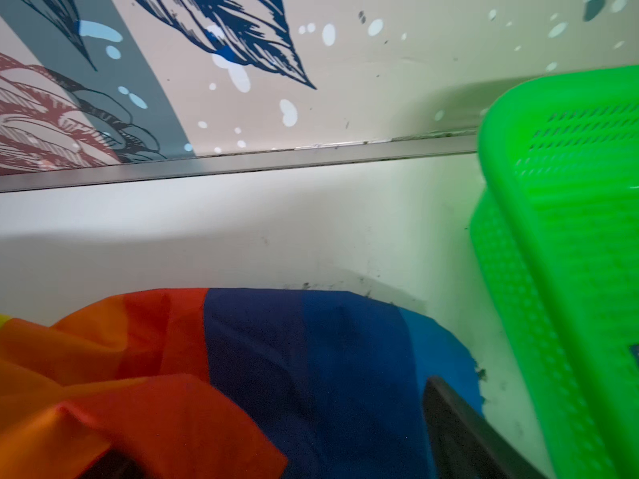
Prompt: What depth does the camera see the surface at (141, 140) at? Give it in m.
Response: It's roughly 0.286 m from the lens.

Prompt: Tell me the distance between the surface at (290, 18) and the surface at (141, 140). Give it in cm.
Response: Roughly 19.8 cm.

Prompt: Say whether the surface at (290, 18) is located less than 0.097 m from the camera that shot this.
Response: No

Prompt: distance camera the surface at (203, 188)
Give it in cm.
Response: It's about 26.7 cm away.

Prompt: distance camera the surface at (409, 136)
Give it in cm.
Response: Close to 31.2 cm.

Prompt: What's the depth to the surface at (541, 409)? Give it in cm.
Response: Roughly 17.9 cm.

